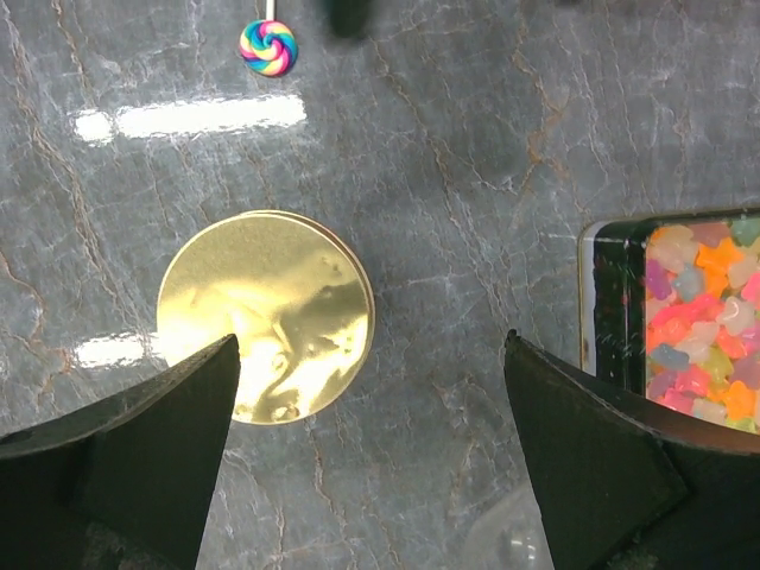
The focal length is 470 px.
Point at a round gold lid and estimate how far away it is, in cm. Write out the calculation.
Position in the image: (265, 276)
Edge pixels: (186, 245), (350, 382)
Apparent span = sqrt((350 - 186)**2 + (382 - 245)**2) = 214 px
Real span ~ 8.1 cm
Distance = focal length * real span / apparent span = 470 * 8.1 / 214 = 17.8 cm
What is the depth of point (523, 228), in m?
0.25
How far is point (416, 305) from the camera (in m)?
0.25
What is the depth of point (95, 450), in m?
0.07
